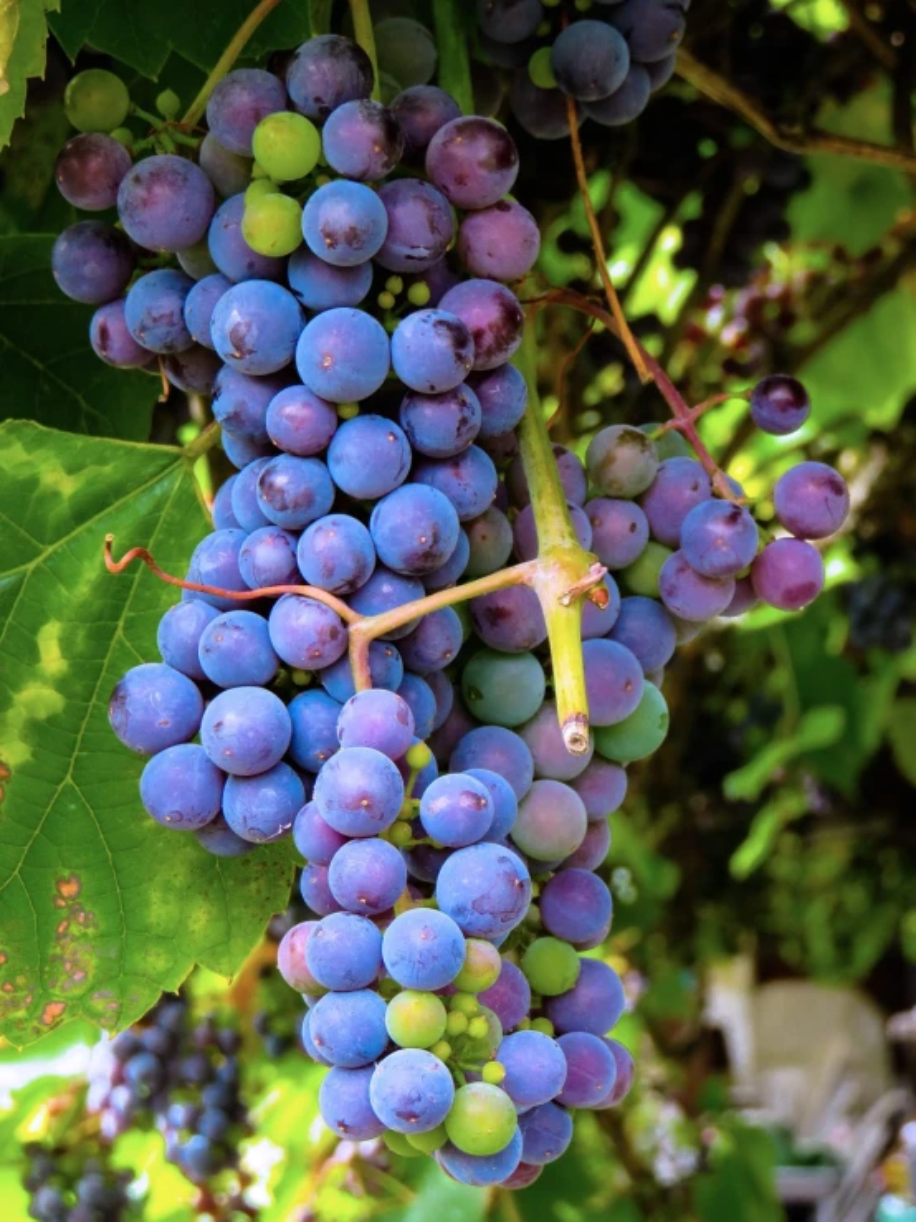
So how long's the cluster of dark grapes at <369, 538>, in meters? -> 0.176 m
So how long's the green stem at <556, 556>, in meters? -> 0.066 m
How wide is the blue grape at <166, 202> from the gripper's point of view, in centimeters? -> 1.5 cm
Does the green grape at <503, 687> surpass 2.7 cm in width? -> No
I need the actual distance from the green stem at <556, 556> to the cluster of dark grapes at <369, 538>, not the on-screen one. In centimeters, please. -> 2.8 cm
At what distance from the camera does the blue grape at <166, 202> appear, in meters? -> 0.300 m
